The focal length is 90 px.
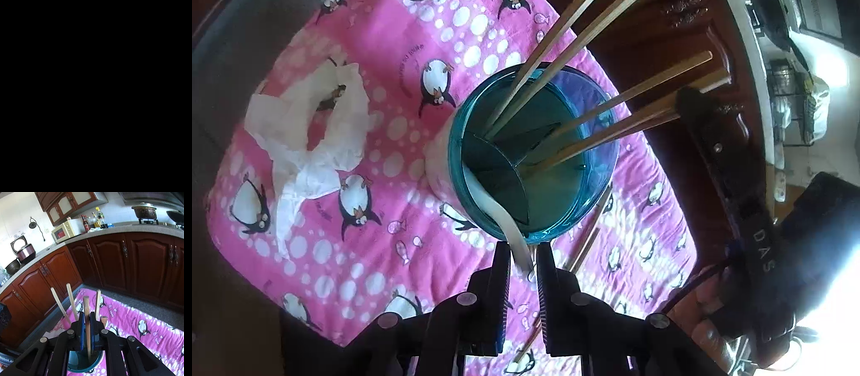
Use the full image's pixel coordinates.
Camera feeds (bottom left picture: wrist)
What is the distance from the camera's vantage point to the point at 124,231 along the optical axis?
1.809ft

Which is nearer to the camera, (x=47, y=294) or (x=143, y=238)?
(x=143, y=238)

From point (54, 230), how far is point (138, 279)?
1.485 meters

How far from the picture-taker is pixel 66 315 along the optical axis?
0.182 metres

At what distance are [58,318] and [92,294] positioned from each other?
3.062ft

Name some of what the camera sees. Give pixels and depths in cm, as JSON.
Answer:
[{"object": "pale countertop", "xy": [127, 229], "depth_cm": 52.7}]

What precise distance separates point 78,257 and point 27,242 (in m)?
0.969

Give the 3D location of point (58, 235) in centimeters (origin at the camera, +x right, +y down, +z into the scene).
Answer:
(-54.8, -85.6, 126.6)

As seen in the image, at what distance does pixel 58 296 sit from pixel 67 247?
0.692m

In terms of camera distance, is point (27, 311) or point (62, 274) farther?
point (62, 274)

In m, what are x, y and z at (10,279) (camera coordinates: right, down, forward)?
(-0.853, -0.073, 0.622)

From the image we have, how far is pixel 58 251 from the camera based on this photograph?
1.025m

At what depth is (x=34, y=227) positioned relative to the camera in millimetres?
1061

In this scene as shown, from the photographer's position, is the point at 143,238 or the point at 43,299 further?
the point at 43,299

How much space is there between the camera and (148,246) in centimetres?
51.4

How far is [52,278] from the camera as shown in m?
1.038

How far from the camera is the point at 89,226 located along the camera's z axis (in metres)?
0.999

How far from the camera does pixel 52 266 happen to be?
1003 millimetres
